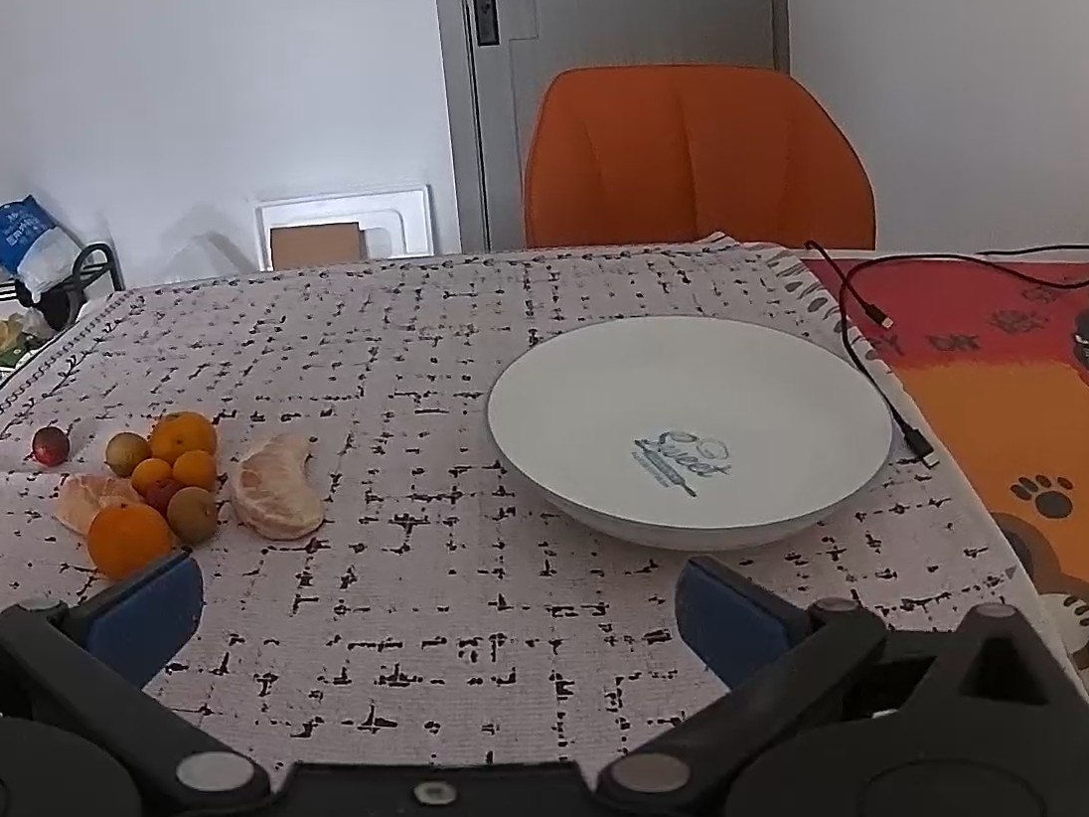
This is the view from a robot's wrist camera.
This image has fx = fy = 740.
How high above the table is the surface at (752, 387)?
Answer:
Approximately 0.017 m.
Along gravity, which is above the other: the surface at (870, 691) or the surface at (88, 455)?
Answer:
The surface at (870, 691).
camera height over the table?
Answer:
Approximately 0.221 m.
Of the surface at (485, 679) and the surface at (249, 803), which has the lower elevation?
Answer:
The surface at (485, 679).
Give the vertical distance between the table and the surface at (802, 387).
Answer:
Approximately 0.025 m.
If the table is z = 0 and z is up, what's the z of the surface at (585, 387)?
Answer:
Approximately 0.019 m.
